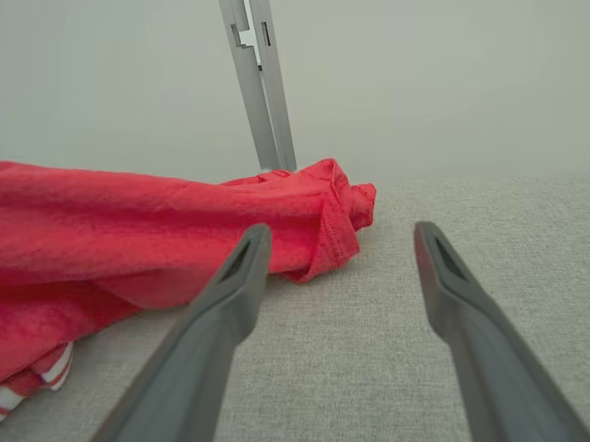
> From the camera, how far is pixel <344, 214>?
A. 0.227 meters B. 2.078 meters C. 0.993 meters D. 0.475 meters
A. 0.227 meters
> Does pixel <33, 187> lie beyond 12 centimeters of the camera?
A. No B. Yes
B. Yes
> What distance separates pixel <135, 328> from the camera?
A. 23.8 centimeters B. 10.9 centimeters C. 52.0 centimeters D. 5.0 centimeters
A. 23.8 centimeters
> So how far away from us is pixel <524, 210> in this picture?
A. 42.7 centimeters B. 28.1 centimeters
B. 28.1 centimeters
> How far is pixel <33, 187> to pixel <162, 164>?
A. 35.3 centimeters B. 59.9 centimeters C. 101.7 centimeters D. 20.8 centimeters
B. 59.9 centimeters
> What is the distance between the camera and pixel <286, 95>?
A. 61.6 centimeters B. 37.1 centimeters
A. 61.6 centimeters
